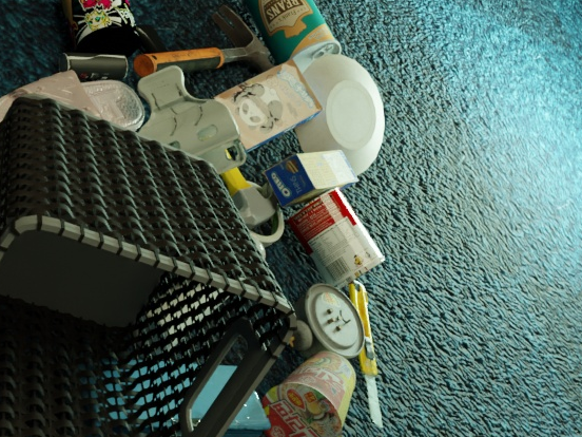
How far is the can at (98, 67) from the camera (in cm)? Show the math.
Opposite edges: (60, 65), (128, 67)
Physical size: about 8.5 cm
Size in the image = sqrt((128 - 60)^2 + (67 - 65)^2) = 68 px
Focal length: about 970 px
Depth = focal length * physical size / size in the image = 970 * 8.5 / 68 = 121.2 cm
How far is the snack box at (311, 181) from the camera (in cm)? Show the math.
Opposite edges: (267, 186), (346, 156)
Physical size: about 11.5 cm
Size in the image = sqrt((346 - 267)^2 + (186 - 156)^2) = 85 px
Depth = focal length * physical size / size in the image = 970 * 11.5 / 85 = 131.2 cm
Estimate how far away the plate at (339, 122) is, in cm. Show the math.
Opposite edges: (355, 61), (355, 174)
Physical size: about 17.0 cm
Size in the image = 174 - 61 = 113 px
Depth = focal length * physical size / size in the image = 970 * 17.0 / 113 = 145.9 cm
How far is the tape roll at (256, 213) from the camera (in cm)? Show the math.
Opposite edges: (233, 172), (272, 244)
Physical size: about 10.8 cm
Size in the image = sqrt((272 - 233)^2 + (244 - 172)^2) = 82 px
Depth = focal length * physical size / size in the image = 970 * 10.8 / 82 = 127.8 cm
